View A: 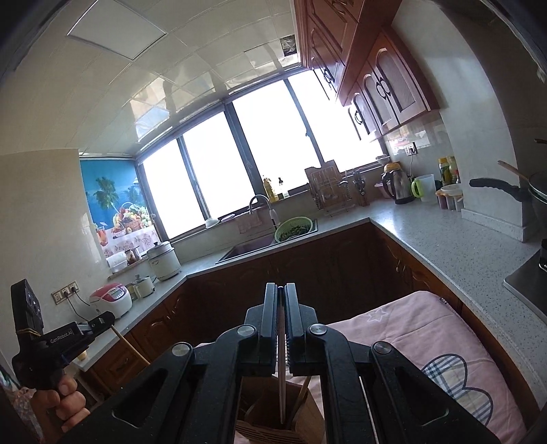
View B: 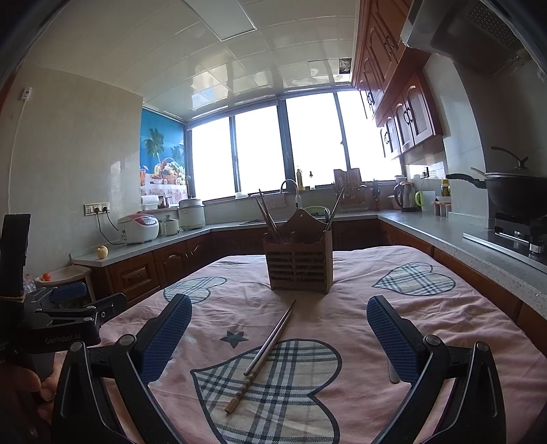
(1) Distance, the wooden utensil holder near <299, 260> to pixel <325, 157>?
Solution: About 186 centimetres
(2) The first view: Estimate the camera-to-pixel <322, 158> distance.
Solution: About 172 centimetres
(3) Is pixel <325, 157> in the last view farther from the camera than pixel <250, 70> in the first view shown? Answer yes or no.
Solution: Yes
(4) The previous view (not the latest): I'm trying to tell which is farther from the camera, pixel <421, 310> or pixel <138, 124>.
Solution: Pixel <138, 124>
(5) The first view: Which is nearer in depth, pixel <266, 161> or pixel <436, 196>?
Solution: Pixel <436, 196>
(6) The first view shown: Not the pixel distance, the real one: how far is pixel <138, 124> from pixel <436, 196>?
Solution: About 236 centimetres
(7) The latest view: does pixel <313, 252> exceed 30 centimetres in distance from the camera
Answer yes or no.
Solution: Yes
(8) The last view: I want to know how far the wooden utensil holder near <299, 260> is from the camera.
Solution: About 43 centimetres
